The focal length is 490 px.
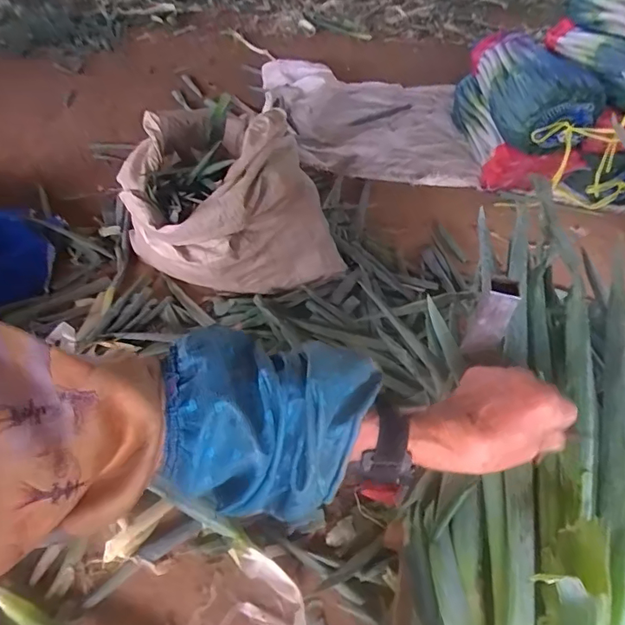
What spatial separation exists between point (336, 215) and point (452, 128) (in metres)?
0.87

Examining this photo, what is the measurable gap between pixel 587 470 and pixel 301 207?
1.02 meters

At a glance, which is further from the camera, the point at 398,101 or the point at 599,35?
the point at 398,101

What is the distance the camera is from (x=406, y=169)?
1852mm

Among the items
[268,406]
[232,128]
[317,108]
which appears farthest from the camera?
[317,108]

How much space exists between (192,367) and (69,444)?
8.7 centimetres

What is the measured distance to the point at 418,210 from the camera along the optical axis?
176.8 cm

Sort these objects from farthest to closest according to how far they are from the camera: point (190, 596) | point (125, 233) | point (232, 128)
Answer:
point (125, 233) → point (232, 128) → point (190, 596)

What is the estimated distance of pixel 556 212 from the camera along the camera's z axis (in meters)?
1.66

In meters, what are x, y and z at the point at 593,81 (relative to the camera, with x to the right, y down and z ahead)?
(0.907, -0.745, 1.579)

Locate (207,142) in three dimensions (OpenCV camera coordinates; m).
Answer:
(-0.289, -0.467, 1.342)

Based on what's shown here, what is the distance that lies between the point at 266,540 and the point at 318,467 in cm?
54.7

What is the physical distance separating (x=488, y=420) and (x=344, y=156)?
169.5cm

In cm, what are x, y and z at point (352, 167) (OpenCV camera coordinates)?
(15.2, -54.8, 184.9)

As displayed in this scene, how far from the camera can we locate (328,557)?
80.3 centimetres

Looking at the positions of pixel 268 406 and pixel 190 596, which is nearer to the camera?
pixel 268 406

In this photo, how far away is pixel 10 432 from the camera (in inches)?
9.04

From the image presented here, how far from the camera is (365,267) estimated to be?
1.38m

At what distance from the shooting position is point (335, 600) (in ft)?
2.46

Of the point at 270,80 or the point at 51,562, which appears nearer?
the point at 51,562

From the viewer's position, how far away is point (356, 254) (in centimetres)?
138.4

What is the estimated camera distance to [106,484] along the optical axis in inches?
11.62

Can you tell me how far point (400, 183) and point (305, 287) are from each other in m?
0.75
